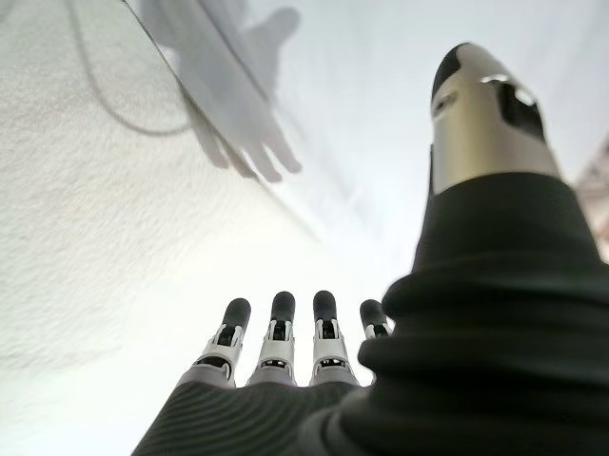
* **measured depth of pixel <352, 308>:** 45 cm
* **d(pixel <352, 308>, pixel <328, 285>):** 9 cm
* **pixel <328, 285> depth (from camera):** 39 cm
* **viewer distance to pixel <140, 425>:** 38 cm
